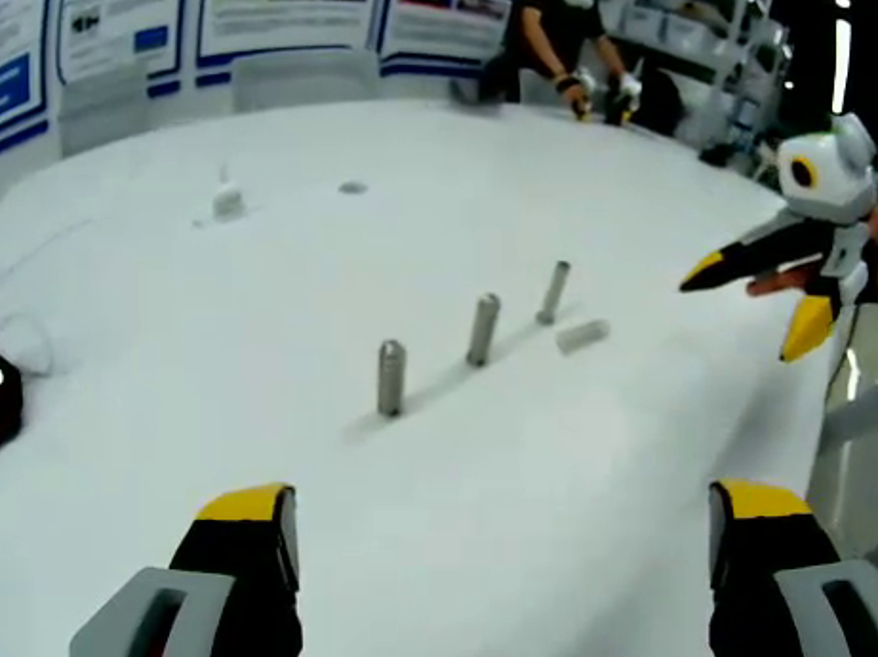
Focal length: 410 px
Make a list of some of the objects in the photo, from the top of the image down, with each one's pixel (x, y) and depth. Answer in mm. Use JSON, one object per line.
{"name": "gray chair", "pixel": [305, 77], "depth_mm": 836}
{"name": "silver metal cylinder", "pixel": [488, 307], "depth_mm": 259}
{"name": "silver metal cylinder", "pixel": [547, 315], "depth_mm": 341}
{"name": "silver metal cylinder", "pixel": [391, 353], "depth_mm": 207}

